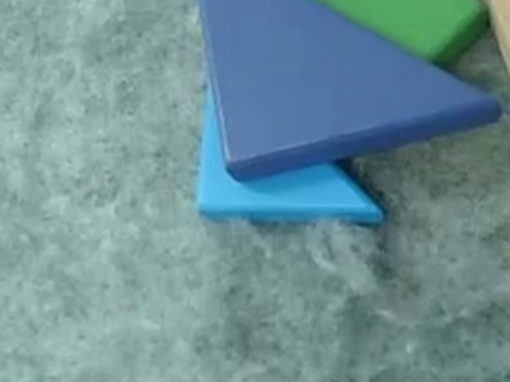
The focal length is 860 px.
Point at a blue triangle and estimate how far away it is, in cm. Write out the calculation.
Pixel: (313, 88)
Opposite edges: (263, 175), (349, 20)
Apparent size = √((349 - 263)² + (175 - 20)²) = 177 px
True size ≈ 2.9 cm
Depth = focal length × true size / apparent size = 860 × 2.9 / 177 = 14.1 cm
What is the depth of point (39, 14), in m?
0.179
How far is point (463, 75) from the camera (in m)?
0.160
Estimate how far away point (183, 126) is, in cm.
16.7
